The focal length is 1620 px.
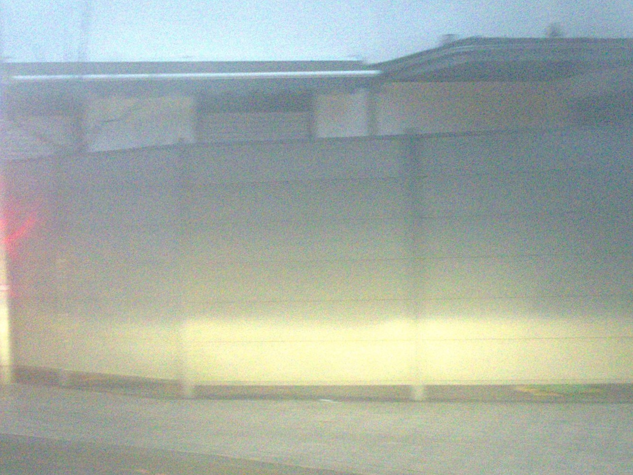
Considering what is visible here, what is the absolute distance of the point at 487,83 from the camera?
1861cm

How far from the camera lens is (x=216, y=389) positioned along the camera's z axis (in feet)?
41.7

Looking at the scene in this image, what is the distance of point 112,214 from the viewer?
13.3 m

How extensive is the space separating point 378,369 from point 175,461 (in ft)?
8.43

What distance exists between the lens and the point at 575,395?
39.7 ft

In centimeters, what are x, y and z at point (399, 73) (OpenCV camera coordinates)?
(94, -184, 1829)

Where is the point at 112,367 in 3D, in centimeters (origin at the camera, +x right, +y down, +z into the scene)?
(-170, 108, 1352)

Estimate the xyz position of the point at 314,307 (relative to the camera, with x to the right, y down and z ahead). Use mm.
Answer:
(-18, 523, 12221)

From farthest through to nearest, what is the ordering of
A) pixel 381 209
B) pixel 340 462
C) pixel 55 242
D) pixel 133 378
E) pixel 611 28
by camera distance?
pixel 611 28
pixel 55 242
pixel 133 378
pixel 381 209
pixel 340 462

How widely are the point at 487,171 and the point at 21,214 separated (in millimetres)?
4558

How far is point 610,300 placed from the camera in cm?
1167

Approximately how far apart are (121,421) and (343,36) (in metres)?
7.85

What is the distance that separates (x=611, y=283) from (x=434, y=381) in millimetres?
1489

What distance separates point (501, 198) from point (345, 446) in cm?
262

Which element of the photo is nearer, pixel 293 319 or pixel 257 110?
pixel 293 319

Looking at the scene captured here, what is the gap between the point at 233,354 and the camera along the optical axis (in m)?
12.4

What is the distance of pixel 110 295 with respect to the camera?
13.5m

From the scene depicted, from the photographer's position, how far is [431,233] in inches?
472

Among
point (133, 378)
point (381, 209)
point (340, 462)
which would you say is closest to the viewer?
point (340, 462)

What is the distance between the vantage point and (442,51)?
18447mm

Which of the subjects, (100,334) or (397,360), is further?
(100,334)

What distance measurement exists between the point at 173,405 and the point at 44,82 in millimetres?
5259
